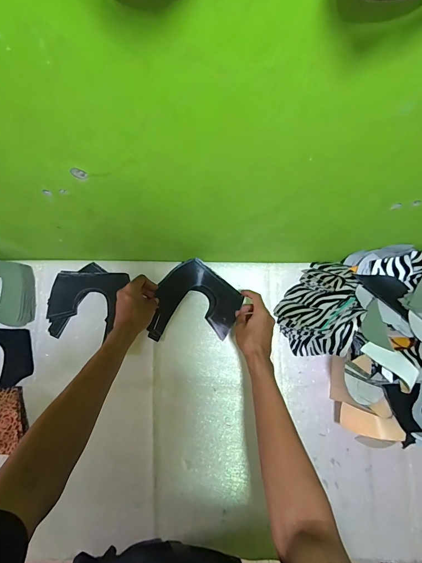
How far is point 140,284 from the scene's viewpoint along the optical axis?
613mm

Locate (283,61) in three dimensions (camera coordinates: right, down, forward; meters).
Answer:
(0.056, -0.171, 0.272)

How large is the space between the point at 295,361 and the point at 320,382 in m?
0.067

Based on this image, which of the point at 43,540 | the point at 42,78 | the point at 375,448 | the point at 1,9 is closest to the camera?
the point at 1,9

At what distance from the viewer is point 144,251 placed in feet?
2.290

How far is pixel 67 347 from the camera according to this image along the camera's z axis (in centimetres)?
68.2

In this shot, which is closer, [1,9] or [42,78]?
[1,9]

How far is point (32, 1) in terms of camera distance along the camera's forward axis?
22.5 centimetres

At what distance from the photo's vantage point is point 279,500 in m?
0.413

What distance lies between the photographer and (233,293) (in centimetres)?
67.6

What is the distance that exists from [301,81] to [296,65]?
18mm

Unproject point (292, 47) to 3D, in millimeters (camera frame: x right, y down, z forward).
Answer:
(60, -174, 262)

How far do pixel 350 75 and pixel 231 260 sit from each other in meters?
0.470

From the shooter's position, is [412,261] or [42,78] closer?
[42,78]

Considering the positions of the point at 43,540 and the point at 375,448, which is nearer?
the point at 43,540

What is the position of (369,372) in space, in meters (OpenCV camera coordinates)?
(0.293, 0.172, 0.613)

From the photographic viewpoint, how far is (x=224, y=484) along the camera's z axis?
0.633 m

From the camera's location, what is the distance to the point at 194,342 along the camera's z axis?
69.9 centimetres

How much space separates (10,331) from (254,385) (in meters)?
0.522

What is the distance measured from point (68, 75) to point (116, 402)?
56.0 cm

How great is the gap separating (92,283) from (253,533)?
0.601 m

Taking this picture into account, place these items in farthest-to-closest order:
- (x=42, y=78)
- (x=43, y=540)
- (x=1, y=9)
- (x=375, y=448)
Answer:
(x=375, y=448) → (x=43, y=540) → (x=42, y=78) → (x=1, y=9)

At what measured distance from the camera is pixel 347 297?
65.6 centimetres
